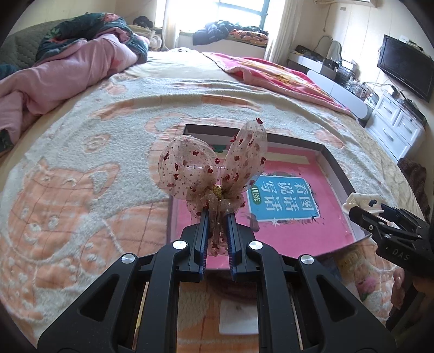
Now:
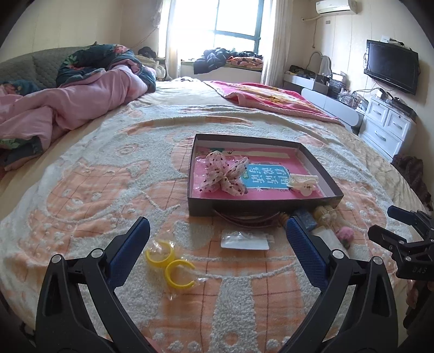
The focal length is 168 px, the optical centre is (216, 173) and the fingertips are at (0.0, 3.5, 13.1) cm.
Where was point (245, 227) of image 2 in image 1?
[251, 296]
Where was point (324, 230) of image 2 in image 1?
[348, 284]
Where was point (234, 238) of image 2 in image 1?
[237, 315]
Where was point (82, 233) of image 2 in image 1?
[42, 283]
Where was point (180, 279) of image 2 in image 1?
out of view
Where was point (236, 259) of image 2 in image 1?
[238, 341]
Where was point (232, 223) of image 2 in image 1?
[234, 289]
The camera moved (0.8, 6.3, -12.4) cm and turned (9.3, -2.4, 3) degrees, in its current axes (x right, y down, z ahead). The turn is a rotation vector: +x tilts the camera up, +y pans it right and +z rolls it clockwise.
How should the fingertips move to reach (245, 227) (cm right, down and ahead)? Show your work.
Match in image 1: (251, 296)
Lens distortion: too large to triangulate
Depth ≈ 22.2 cm
Right of the camera ≈ 4.0 cm
Down from the camera ≈ 7.5 cm
From the fingertips = (right, down, depth) - fingertips = (4.0, 7.5, 22.2) - (0.0, 3.5, 13.1) = (4.0, 4.0, 9.1) cm
If I closed now, would that point be between the fingertips? no
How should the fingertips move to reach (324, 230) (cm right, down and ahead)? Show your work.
Match in image 1: (348, 284)
Lens distortion: too large to triangulate
Depth ≈ 22.2 cm
Right of the camera ≈ 17.7 cm
Down from the camera ≈ 9.4 cm
From the fingertips = (right, down, depth) - fingertips = (17.7, 9.4, 22.2) - (0.0, 3.5, 13.1) = (17.7, 5.9, 9.1) cm
If I closed now, would that point be between the fingertips? no
